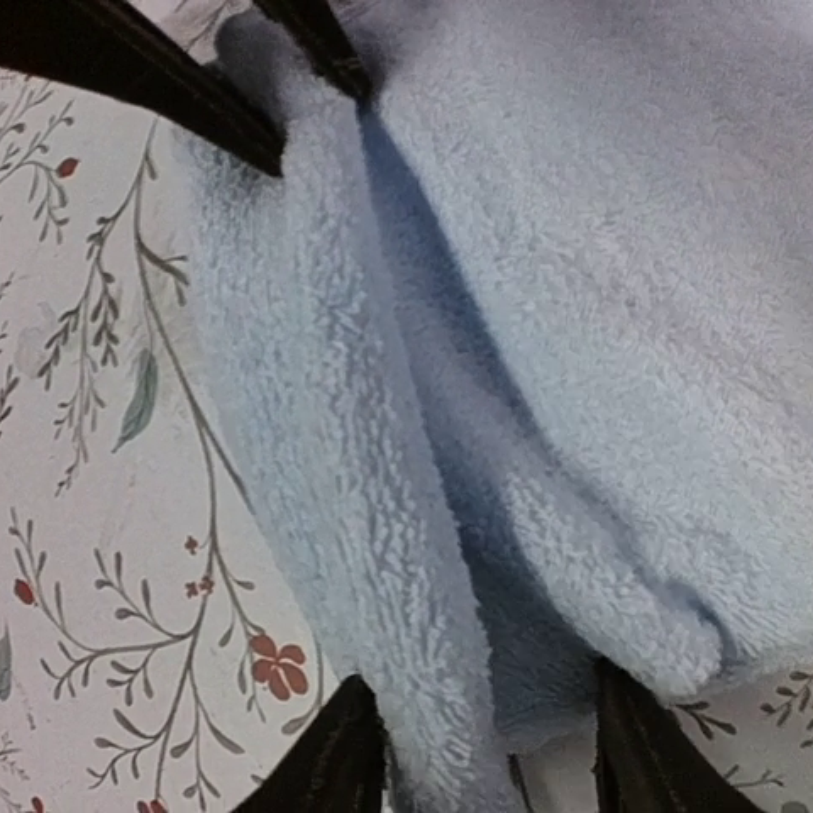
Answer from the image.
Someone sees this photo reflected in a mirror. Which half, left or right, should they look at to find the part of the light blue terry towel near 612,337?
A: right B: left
B
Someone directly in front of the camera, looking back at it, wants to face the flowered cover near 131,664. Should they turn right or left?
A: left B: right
B
